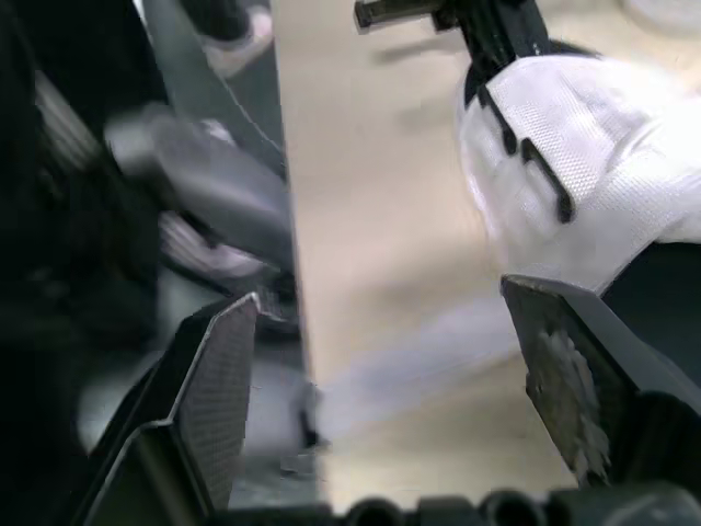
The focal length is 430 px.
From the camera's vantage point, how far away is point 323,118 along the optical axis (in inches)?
9.04

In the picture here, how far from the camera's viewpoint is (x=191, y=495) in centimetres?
6.4

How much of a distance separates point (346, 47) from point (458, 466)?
0.745 feet

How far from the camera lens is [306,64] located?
0.800 feet

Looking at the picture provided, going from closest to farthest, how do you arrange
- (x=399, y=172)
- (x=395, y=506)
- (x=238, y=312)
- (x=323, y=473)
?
1. (x=395, y=506)
2. (x=238, y=312)
3. (x=323, y=473)
4. (x=399, y=172)

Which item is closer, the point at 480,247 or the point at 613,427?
the point at 613,427

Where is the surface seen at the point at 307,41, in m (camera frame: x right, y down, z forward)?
(-0.025, -0.134, 0.251)

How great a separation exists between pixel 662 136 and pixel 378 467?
15.5 centimetres

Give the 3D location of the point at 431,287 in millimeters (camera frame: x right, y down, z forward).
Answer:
(37, 10, 191)

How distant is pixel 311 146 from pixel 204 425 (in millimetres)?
179

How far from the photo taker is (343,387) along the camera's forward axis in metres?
0.176

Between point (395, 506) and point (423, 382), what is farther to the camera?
point (423, 382)

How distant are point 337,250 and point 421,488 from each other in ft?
0.345

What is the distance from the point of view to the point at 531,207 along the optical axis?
164 mm

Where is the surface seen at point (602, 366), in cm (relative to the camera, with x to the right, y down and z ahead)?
(3.9, 1.5, 6.5)

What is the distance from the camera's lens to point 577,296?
0.077 m

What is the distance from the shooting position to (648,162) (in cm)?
13.6

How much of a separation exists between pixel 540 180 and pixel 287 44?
0.567 ft

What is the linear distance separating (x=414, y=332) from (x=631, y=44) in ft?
0.718

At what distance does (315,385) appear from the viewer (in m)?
0.176

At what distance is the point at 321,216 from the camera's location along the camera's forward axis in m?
0.207

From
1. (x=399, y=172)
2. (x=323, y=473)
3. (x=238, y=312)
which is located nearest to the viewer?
(x=238, y=312)

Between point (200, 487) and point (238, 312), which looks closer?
point (200, 487)
